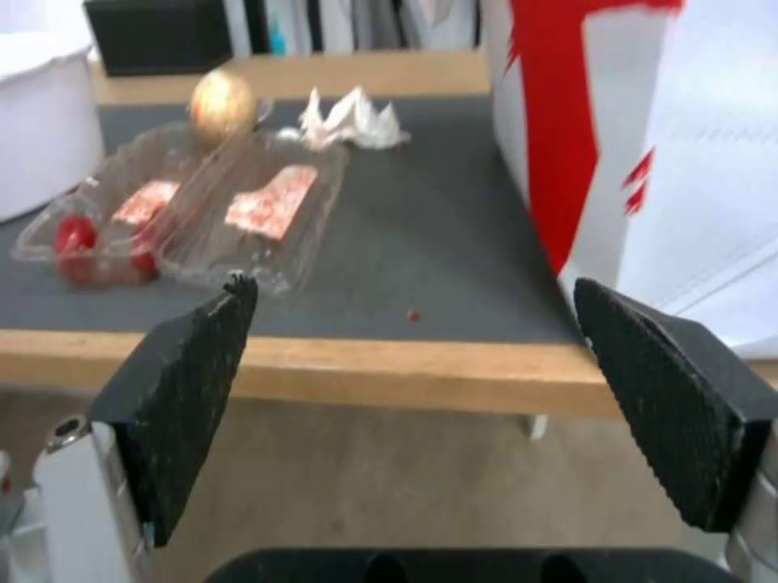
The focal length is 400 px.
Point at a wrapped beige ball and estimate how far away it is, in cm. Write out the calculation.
Pixel: (222, 104)
Edges: (191, 120), (251, 90)
Apparent size = sqrt((251 - 191)^2 + (120 - 90)^2) = 67 px
Real size: about 7.6 cm
Distance = focal length * real size / apparent size = 400 * 7.6 / 67 = 45.4 cm
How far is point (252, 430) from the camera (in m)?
1.13
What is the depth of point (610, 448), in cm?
111.5
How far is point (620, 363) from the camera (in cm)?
10.6
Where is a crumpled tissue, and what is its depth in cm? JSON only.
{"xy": [349, 121], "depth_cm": 44.8}
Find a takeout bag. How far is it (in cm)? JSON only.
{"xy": [640, 137], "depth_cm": 17.7}
